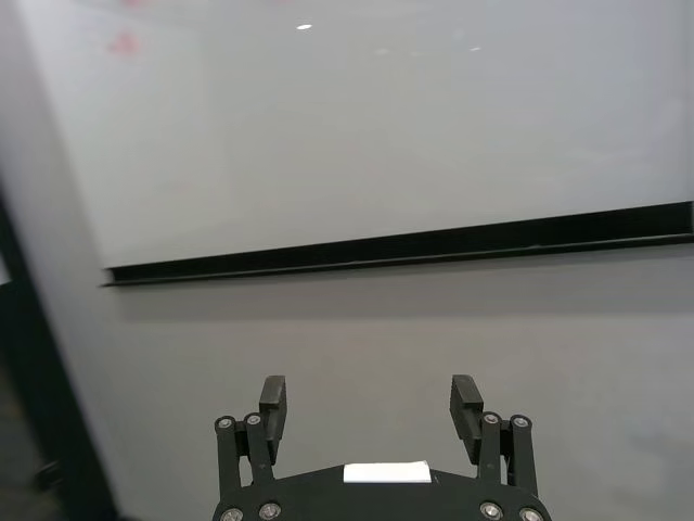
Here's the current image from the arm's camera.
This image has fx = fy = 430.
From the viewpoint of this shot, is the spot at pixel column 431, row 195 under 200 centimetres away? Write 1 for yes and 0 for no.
1
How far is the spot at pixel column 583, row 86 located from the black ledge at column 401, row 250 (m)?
roughly 0.383 metres
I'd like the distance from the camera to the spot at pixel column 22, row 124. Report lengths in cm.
roughly 120.1 centimetres
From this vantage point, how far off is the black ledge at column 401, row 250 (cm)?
roughly 80.1 centimetres
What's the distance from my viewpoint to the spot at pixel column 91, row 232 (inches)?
roughly 47.4 inches
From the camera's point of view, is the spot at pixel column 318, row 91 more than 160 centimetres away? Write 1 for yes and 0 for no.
0
